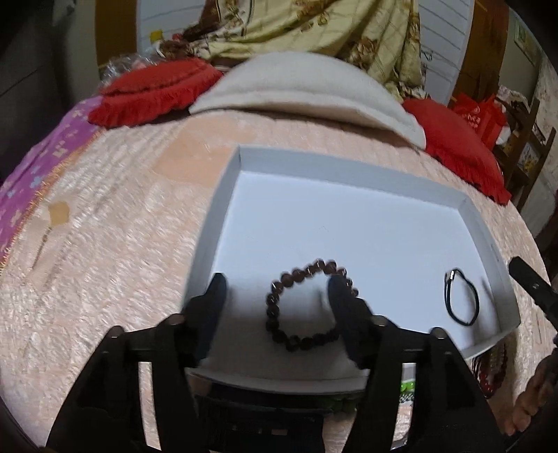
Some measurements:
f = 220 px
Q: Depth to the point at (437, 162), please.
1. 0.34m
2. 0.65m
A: 1
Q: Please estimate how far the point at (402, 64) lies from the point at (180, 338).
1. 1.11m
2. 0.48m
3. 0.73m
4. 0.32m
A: 1
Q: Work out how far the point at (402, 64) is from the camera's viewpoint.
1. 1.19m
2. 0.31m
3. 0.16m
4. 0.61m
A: 4
